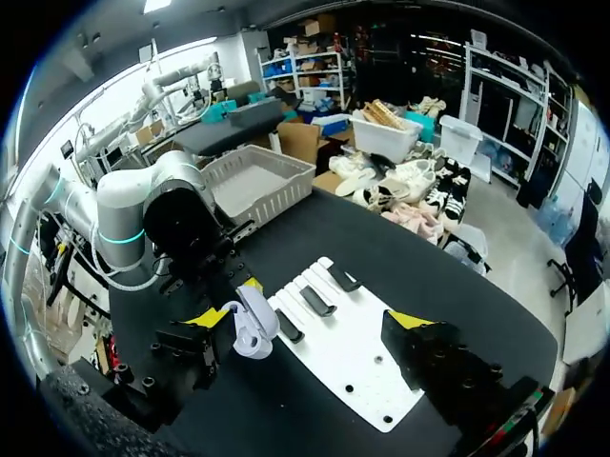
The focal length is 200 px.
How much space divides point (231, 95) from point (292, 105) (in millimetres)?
1168

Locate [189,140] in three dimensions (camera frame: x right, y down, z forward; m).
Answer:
(-0.995, -0.820, 1.306)

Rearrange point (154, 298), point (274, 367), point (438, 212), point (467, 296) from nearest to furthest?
point (274, 367) < point (467, 296) < point (154, 298) < point (438, 212)

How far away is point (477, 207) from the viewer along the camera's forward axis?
1.501 metres

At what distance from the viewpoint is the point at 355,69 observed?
236.2 cm

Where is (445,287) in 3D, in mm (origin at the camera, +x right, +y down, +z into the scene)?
(259, 91, 311)

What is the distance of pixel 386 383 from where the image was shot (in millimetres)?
220

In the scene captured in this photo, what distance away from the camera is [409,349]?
7.0 centimetres

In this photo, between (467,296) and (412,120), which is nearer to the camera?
(467,296)

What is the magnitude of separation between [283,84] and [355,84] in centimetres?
173.7

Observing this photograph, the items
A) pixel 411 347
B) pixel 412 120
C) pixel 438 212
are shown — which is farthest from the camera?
pixel 412 120

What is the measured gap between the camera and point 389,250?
1.260ft

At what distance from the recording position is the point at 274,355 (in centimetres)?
27.4

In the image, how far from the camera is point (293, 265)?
38.8 centimetres

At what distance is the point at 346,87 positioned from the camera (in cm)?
265.2

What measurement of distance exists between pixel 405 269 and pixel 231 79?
4.744 meters

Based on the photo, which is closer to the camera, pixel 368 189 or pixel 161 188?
pixel 161 188

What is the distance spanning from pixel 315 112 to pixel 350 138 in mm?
1586

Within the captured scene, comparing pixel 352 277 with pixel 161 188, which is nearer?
pixel 161 188

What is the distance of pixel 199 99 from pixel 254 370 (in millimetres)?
2133

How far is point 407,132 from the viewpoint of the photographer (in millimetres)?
890

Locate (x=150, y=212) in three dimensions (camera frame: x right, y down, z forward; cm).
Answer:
(-14.8, -2.4, 14.3)

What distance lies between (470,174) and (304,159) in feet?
3.993
